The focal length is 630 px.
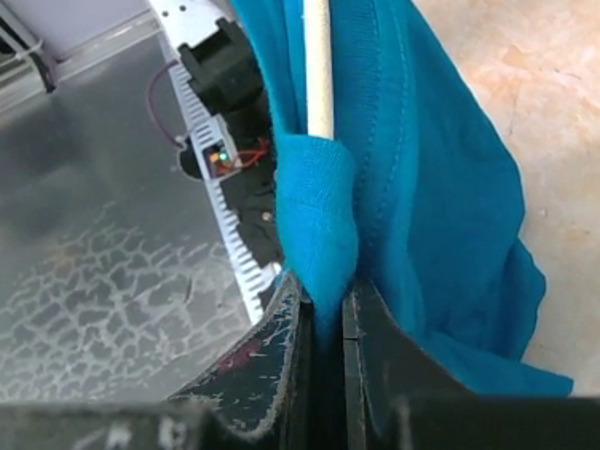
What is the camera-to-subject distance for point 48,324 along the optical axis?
0.712 m

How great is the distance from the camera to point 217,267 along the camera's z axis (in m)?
0.676

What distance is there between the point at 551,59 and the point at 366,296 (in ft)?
2.102

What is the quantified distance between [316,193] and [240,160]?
60.8 centimetres

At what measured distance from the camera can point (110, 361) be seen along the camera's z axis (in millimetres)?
662

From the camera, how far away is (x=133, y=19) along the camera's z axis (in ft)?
3.045

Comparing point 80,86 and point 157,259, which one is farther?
point 80,86

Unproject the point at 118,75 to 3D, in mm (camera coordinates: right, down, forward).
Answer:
(-252, -210, 888)

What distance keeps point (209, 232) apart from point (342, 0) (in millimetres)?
559

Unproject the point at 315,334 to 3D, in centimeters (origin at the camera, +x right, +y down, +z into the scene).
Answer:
(0.3, 1.7, 9.9)

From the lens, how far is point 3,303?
748 mm

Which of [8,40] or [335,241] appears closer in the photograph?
[335,241]

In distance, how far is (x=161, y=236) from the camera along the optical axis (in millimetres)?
720

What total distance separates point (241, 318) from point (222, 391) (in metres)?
0.567

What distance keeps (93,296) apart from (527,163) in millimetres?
487

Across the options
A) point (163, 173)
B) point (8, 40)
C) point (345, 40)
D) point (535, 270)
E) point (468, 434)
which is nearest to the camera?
point (468, 434)

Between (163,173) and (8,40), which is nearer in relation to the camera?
(163,173)

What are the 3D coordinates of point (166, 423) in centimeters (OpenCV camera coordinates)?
(-0.7, 1.0, 3.4)

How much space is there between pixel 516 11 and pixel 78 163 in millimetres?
578

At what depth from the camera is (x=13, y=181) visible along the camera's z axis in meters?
0.850

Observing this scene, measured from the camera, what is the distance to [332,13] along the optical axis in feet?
0.517

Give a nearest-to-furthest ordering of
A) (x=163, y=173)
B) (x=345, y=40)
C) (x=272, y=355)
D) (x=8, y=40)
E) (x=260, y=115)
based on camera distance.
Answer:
1. (x=272, y=355)
2. (x=345, y=40)
3. (x=260, y=115)
4. (x=163, y=173)
5. (x=8, y=40)

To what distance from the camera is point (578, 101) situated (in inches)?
24.83
